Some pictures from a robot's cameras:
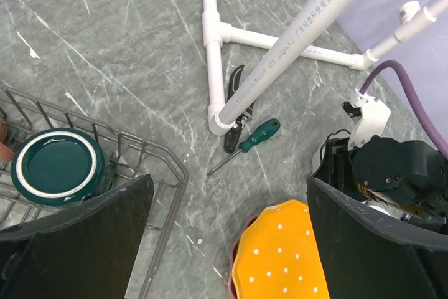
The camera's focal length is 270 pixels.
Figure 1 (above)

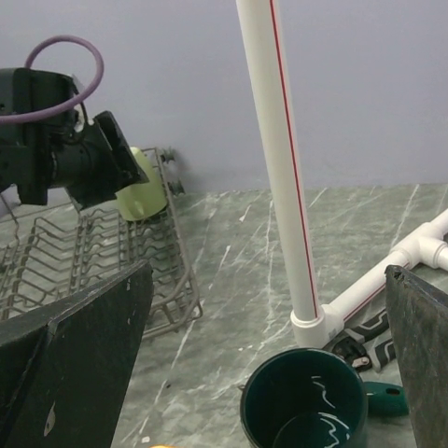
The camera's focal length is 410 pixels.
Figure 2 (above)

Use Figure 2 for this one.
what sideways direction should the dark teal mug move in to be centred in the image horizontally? left
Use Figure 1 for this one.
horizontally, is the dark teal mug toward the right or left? left
